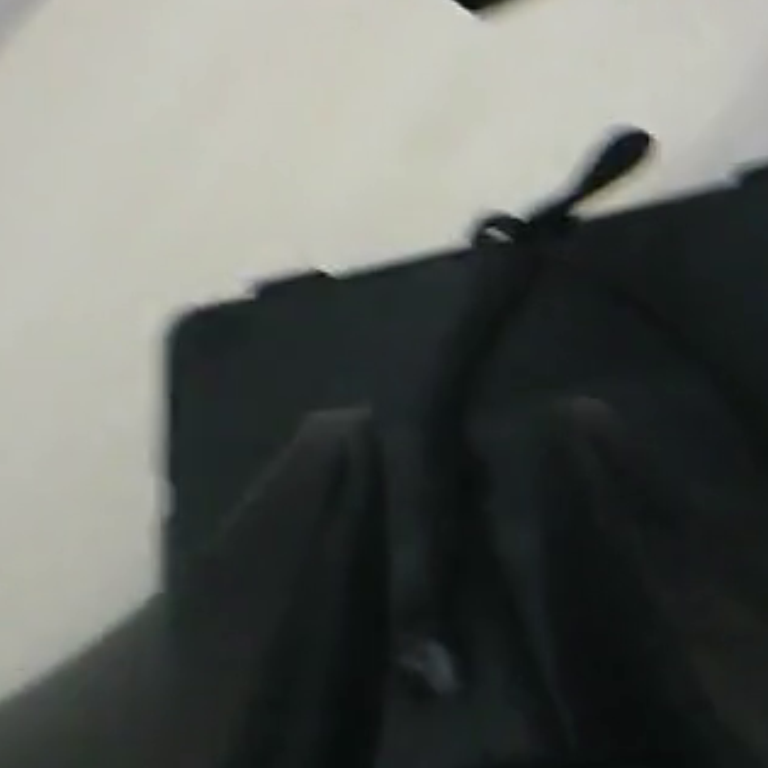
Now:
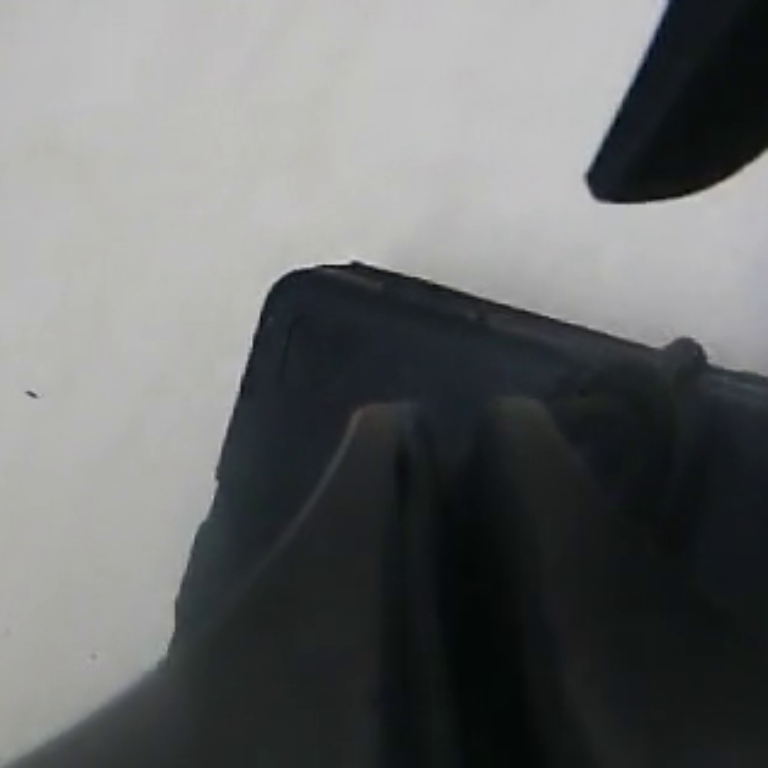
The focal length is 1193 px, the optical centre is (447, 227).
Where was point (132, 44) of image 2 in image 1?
[36, 268]
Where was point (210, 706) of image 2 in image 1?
on the gripper
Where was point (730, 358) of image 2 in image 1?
hidden
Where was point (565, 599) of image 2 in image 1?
on the gripper
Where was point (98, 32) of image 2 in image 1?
[10, 256]
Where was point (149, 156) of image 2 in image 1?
[33, 362]
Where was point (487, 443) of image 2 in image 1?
on the gripper
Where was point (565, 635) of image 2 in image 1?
on the gripper
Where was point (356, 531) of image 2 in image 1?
on the gripper
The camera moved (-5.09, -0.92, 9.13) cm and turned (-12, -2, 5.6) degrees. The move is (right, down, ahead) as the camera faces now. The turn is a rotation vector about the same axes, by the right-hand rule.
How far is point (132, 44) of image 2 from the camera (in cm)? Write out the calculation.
In image 1: (36, 268)
Lens distortion: small
Corrected for the turn = (36, 268) rotated by (12, 2, -5.6) degrees = (71, 56)
Shift in x = 71 - 132 = -61 px
Pixels from centre = 71 - 447 = -376 px
Depth = (focal length * move right - pixels from centre * move ahead) / shift = (1193 * (-5.09) - (-376) * 9.13) / (-61) = (-6072.37 - (-3432.88)) / (-61) = -2639.49 / (-61) = 43.3 cm
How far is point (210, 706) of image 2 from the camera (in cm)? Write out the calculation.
In image 1: it moves with the camera, so can't triangulate
Estimated depth ~ 6.5 cm
